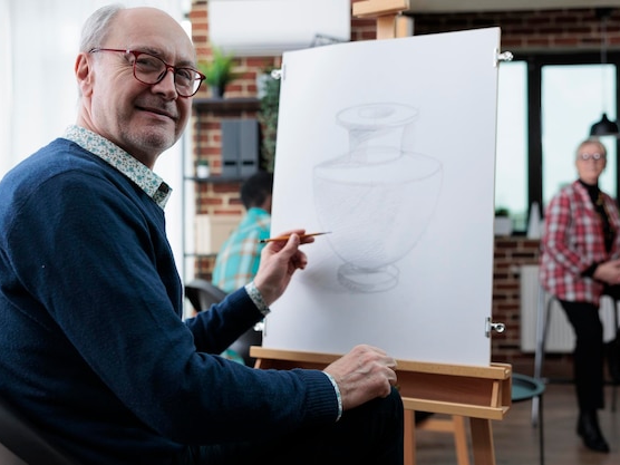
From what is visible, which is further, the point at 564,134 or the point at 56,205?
the point at 564,134

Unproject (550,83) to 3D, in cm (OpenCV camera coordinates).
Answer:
(190, -118, 536)

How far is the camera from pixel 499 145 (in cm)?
542

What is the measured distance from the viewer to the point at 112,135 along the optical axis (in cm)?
123

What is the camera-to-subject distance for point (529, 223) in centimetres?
526

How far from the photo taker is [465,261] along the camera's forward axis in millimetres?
1583

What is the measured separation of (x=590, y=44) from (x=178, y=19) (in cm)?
354

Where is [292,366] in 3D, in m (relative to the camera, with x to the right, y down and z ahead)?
(-0.04, 0.34, 1.74)

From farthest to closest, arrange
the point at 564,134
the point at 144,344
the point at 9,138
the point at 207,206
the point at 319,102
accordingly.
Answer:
the point at 564,134 > the point at 207,206 > the point at 9,138 > the point at 319,102 > the point at 144,344

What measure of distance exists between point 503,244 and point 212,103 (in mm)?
2471

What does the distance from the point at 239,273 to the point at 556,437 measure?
184 cm

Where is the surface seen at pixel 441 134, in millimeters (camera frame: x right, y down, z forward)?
(319, -239, 1656)

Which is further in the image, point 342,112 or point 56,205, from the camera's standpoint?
point 342,112

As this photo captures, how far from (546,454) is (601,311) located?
7.14 feet

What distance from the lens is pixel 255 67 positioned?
14.2 ft

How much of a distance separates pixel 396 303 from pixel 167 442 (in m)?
0.68

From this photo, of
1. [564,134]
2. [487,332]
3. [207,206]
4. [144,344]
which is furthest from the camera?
[564,134]

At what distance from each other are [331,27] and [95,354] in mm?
3241

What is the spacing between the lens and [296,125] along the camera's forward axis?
6.05ft

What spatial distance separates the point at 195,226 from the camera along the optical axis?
164 inches

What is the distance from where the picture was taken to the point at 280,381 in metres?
1.11

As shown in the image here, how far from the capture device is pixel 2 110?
263 centimetres

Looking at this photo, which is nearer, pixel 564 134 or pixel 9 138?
pixel 9 138
